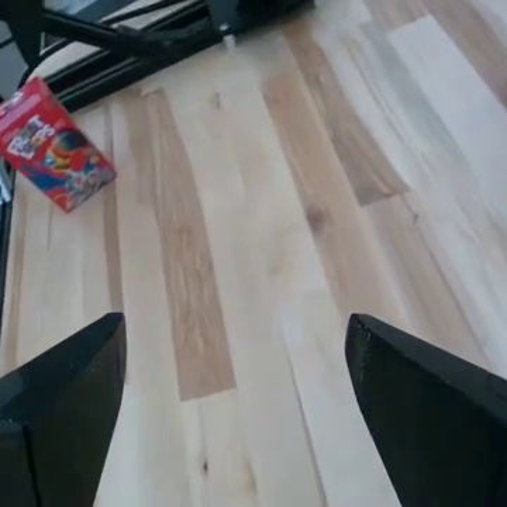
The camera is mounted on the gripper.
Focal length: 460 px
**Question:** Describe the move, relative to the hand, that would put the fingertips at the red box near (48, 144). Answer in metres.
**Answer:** 0.153 left / 0.004 up / 0.352 forward

